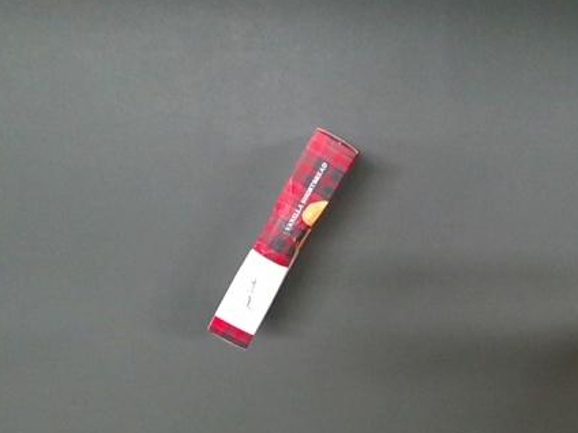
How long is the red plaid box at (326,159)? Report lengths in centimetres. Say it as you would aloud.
Twenty-two centimetres
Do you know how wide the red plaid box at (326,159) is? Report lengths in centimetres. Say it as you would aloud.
Four centimetres
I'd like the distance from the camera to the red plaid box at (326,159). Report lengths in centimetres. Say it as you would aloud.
Forty-six centimetres
